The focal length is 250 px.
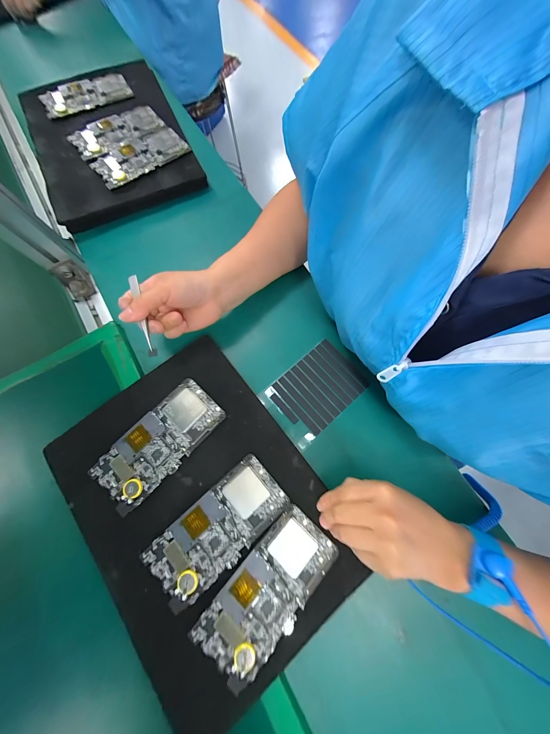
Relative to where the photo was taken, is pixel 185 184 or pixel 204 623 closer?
pixel 204 623

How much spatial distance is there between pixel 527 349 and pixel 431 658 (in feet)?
3.148

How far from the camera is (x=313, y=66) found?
1.571 meters

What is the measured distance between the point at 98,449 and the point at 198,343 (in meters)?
0.174

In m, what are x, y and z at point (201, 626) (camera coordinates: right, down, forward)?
(-0.073, 0.256, 0.244)

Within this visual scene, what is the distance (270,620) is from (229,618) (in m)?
0.041

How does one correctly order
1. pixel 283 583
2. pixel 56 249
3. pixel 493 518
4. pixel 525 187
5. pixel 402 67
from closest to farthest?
1. pixel 525 187
2. pixel 402 67
3. pixel 283 583
4. pixel 493 518
5. pixel 56 249

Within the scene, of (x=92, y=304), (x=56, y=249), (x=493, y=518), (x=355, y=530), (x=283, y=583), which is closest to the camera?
(x=355, y=530)

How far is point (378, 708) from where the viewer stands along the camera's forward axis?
1.724 feet

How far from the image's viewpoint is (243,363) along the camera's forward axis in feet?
1.138

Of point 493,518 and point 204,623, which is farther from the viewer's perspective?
point 493,518

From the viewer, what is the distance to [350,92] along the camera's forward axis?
0.574 feet

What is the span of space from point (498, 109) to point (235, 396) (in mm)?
299

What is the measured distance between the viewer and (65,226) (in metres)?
0.390

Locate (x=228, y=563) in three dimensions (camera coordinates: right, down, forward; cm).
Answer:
(-4.9, 20.8, 26.1)

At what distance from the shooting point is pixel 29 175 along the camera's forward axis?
16.82 inches

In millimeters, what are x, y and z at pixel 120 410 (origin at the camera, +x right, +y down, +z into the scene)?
(-191, 53, 304)

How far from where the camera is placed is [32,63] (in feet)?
1.866

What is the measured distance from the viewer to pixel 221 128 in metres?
1.308

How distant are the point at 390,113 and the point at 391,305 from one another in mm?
122

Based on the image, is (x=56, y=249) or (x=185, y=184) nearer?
(x=56, y=249)

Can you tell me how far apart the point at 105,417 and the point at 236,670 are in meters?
0.290

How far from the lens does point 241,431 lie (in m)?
0.306
